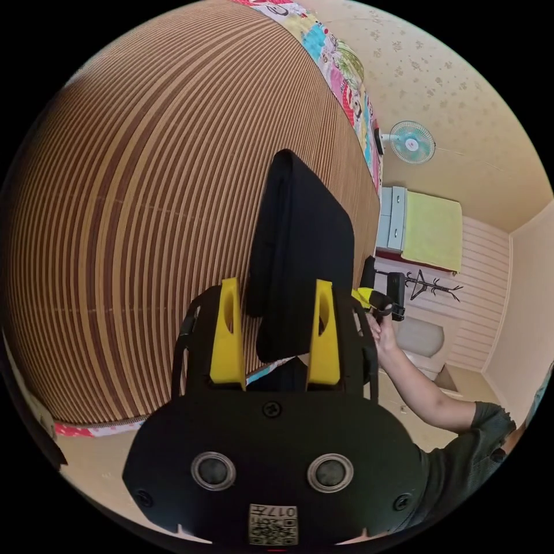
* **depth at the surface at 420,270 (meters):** 2.1
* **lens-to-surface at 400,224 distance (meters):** 2.0
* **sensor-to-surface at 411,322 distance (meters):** 2.4
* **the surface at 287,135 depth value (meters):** 0.3
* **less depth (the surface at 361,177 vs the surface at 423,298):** surface at 361,177
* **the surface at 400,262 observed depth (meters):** 2.4
